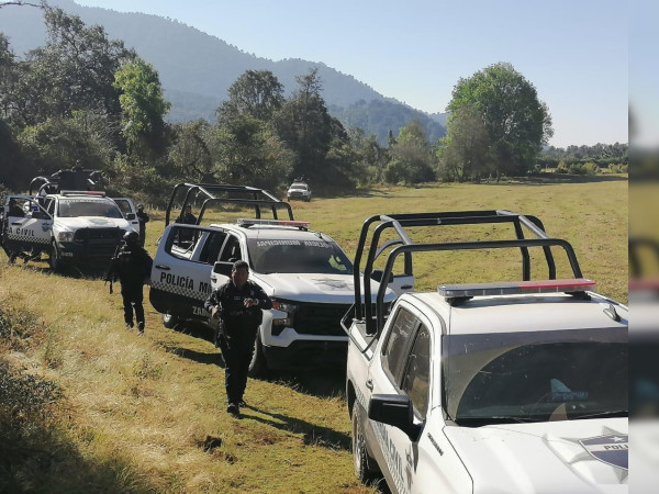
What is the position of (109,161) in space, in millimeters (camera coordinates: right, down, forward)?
(-13840, -5351, 44635)

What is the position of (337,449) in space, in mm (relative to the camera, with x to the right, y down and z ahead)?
(70, 1753, 6227)

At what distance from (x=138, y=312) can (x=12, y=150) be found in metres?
33.8

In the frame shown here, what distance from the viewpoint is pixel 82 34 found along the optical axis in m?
69.2

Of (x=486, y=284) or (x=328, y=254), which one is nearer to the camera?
(x=486, y=284)

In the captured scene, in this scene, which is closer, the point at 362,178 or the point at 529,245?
the point at 529,245

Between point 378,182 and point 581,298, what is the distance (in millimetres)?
64702

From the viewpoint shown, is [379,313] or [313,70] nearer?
[379,313]

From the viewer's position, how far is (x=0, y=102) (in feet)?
189

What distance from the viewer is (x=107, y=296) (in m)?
12.8

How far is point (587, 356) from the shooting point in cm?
393

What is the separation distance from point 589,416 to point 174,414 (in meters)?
3.88

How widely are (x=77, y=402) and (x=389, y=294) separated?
3.61 metres

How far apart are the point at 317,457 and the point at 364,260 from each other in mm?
11707

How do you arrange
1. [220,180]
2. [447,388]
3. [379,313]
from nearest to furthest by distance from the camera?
1. [447,388]
2. [379,313]
3. [220,180]

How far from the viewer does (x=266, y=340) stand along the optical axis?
7759mm

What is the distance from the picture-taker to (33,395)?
5.23 meters

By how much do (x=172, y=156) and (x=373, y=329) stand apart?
40.4 meters

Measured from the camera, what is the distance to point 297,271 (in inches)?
352

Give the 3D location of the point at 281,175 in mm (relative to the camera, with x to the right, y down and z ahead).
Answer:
(-3209, -4823, 48094)

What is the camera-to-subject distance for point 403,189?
60258mm

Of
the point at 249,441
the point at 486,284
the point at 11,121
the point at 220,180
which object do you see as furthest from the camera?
the point at 11,121

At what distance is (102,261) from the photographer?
16.1 meters
